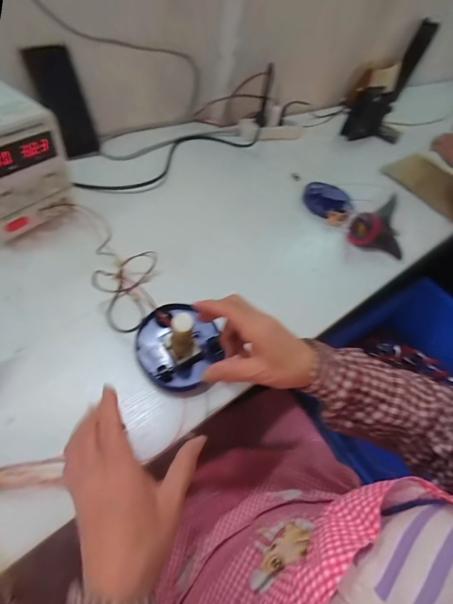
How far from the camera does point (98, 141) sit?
0.59m

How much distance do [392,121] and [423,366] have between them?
73.0cm

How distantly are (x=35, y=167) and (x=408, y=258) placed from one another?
2.096ft

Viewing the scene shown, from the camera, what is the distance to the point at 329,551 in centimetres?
21.3

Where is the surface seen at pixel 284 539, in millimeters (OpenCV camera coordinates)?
(61, 252, 318)

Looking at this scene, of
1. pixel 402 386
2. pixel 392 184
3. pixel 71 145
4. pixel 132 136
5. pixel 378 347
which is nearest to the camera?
pixel 402 386

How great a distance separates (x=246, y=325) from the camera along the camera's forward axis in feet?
0.99

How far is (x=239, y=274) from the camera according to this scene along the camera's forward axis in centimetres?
63.8

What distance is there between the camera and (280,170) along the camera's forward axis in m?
0.68

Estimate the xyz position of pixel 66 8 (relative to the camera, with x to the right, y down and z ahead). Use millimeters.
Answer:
(-235, -431, 440)

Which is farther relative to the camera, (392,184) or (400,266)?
(392,184)

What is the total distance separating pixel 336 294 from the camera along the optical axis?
0.62m

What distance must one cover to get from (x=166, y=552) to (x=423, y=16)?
4.473ft

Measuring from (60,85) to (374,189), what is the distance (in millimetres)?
616

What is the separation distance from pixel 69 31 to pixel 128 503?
0.64 metres

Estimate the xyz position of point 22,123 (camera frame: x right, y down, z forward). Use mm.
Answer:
(-251, -220, 370)

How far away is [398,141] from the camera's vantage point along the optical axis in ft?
2.90

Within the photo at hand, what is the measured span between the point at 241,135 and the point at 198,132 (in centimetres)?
10.8

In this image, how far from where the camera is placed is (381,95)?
0.80 meters

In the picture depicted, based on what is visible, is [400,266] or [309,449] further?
[400,266]

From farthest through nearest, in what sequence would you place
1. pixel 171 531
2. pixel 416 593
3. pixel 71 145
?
pixel 71 145 > pixel 171 531 > pixel 416 593

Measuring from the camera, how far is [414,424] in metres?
0.31
